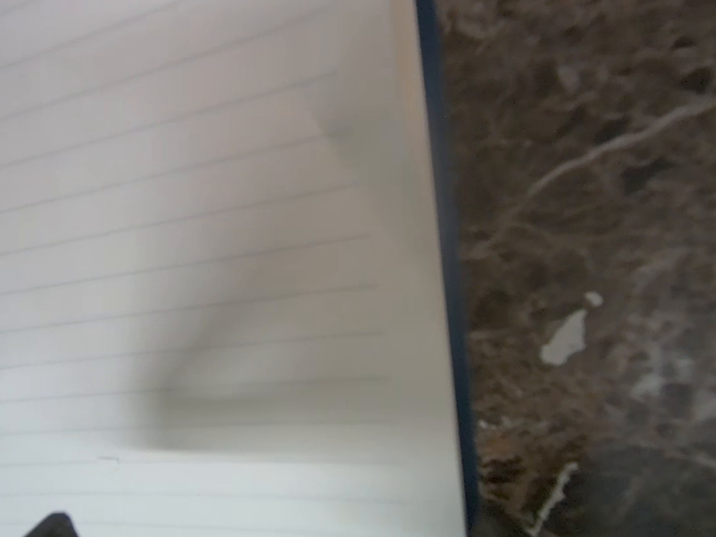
Query: How far is the point at (282, 496) from where the picture was taken? Report lengths in centimetres.
Result: 10.7 centimetres
Query: How far from the camera would you say the point at (181, 178) is? Report lengths in centimetres.
Result: 8.8 centimetres
Query: Camera distance of the point at (71, 64)? Report lengths in centimetres.
Result: 8.3 centimetres
Query: Tell me the distance from the camera to the point at (54, 101). Report lengths in centimetres.
Result: 8.5 centimetres
Query: I need to know if the point at (571, 48) is closer than 4 centimetres to the camera.
Result: no
Query: Say how far the point at (571, 48) is from the point at (54, 101). Report lengths in centimetres.
Result: 9.7 centimetres
Query: need distance the point at (282, 496) to the point at (181, 178)
Report lengths in centimetres.
Result: 7.5 centimetres
